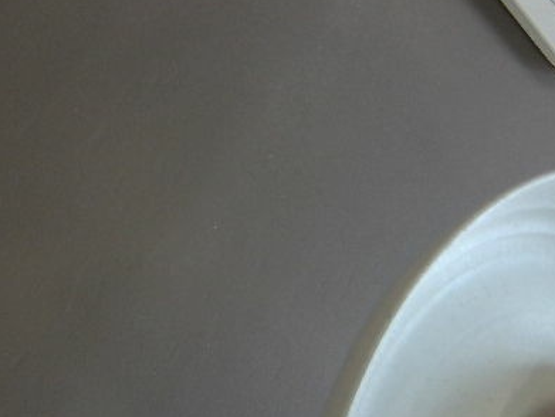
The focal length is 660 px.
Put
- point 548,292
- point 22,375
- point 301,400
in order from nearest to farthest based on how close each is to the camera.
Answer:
point 548,292 → point 22,375 → point 301,400

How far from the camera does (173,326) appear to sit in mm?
284

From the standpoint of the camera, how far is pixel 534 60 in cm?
39.8

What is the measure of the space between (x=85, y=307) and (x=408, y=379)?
0.474 feet

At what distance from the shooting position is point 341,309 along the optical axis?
32.6 centimetres

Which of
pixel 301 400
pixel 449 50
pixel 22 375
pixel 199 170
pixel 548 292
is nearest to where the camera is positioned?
pixel 548 292

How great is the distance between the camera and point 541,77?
40.0cm

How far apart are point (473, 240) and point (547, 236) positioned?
29mm

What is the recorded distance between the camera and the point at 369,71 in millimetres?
339

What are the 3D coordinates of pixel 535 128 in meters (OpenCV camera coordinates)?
(0.151, -0.047, 0.396)

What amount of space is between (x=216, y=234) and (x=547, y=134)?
0.728ft

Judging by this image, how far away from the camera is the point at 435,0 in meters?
0.361

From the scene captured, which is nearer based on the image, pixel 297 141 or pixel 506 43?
pixel 297 141

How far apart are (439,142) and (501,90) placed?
56mm

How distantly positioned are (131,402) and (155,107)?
12.6 cm

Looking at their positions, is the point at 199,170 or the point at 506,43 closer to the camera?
the point at 199,170

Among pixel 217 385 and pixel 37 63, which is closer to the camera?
pixel 37 63

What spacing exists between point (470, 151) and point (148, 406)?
0.220 m

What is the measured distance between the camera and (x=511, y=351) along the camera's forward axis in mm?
194

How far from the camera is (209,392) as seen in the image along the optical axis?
29.1 cm

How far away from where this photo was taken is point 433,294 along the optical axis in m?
0.176

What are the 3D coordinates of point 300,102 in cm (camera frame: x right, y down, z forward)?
(1.1, -5.0, 31.9)

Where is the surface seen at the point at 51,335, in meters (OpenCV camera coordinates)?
(-0.090, 0.051, 0.258)
